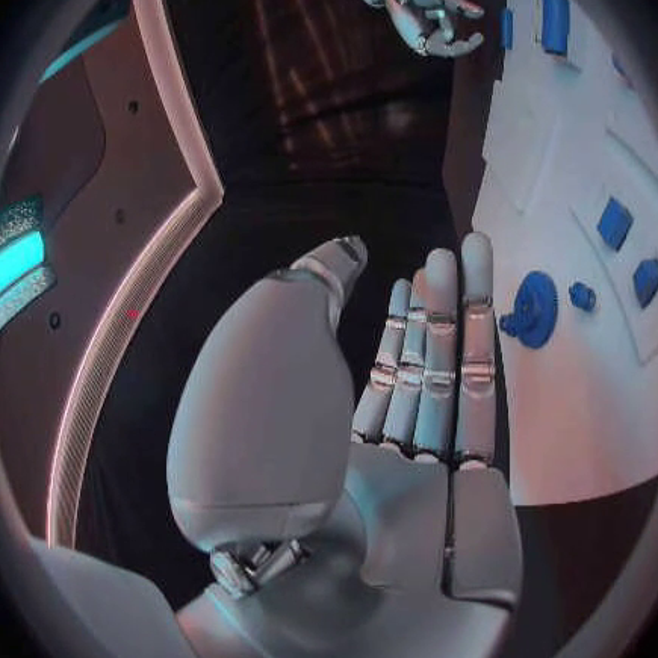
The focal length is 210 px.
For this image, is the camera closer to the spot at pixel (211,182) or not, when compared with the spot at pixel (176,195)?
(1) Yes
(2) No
2

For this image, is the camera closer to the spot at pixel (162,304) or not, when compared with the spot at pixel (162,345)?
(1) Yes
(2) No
2

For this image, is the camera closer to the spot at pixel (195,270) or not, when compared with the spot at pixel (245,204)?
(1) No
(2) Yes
2

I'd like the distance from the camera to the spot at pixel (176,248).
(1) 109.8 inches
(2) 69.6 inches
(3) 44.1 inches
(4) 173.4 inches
3

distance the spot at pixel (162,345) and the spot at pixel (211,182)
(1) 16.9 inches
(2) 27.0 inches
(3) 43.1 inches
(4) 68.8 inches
3

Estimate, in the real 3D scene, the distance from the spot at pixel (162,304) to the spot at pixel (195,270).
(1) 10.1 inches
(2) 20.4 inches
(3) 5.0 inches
1

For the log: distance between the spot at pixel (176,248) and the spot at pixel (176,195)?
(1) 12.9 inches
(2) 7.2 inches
1

